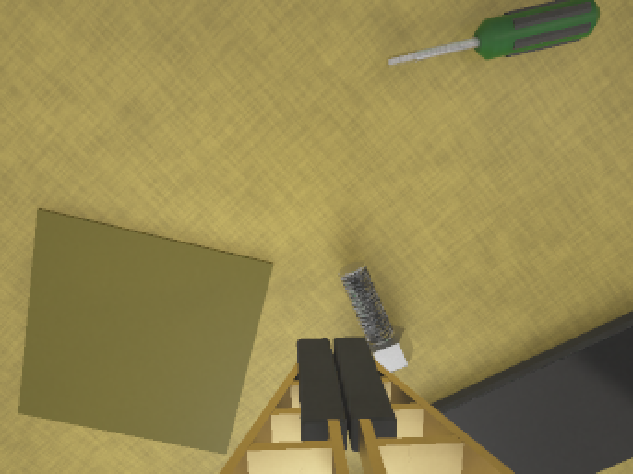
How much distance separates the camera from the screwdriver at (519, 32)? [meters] Approximately 0.168 m
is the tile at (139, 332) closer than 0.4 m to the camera Yes
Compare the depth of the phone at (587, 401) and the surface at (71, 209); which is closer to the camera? The surface at (71, 209)
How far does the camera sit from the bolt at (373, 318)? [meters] Approximately 0.187 m
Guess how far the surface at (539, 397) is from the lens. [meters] Approximately 0.209 m
